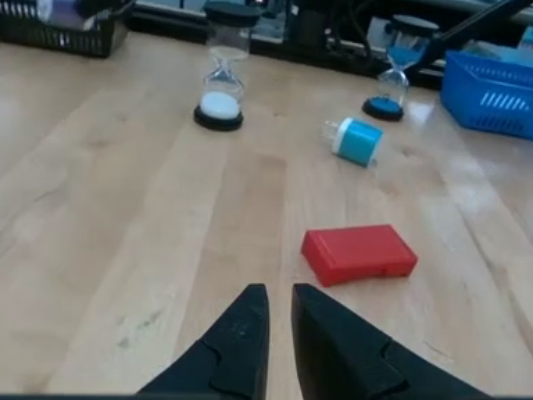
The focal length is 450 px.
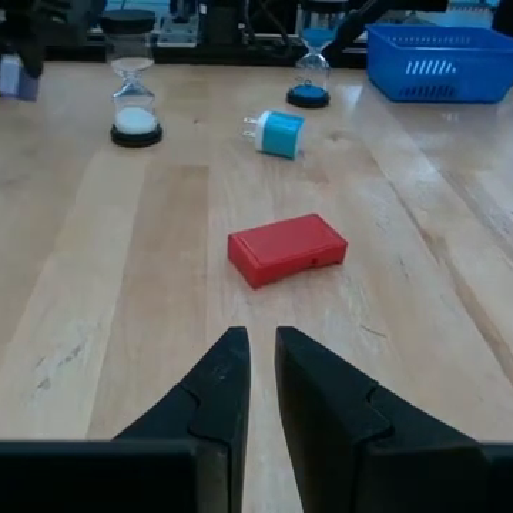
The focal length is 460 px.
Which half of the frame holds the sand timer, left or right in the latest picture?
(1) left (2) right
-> (1) left
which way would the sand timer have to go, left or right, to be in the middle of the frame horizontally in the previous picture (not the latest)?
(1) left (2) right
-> (1) left
